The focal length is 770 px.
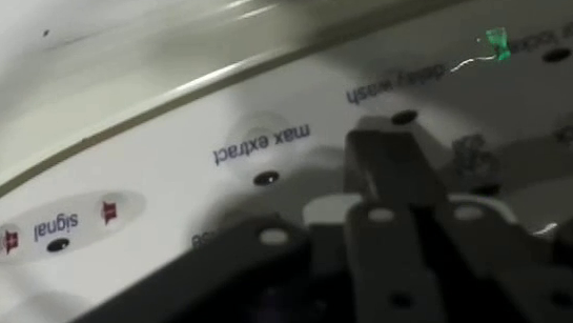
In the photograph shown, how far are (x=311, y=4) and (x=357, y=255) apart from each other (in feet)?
0.335

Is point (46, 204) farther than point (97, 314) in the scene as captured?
Yes

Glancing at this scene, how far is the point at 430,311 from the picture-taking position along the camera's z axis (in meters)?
0.099

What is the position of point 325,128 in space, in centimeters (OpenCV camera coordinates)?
(0.9, -0.8, 19.0)

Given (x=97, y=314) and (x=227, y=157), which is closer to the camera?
(x=97, y=314)

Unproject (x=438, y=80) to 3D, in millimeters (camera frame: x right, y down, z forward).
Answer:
(37, -20, 187)

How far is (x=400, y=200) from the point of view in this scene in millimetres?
137

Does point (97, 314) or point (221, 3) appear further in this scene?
point (221, 3)

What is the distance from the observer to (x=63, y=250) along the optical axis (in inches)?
7.72

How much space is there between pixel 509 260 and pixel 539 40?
0.085m

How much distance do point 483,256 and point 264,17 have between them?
107 mm

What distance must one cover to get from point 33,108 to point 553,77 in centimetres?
13.7

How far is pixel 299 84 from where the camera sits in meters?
0.196

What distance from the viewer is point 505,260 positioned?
0.116 metres

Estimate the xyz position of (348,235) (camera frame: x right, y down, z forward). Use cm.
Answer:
(1.0, 1.2, 12.6)

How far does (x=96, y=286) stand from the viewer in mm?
191

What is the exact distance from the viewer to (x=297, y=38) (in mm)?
201

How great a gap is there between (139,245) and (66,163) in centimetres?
3.3

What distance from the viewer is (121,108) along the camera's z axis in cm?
20.7

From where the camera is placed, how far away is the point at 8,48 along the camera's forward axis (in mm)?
218
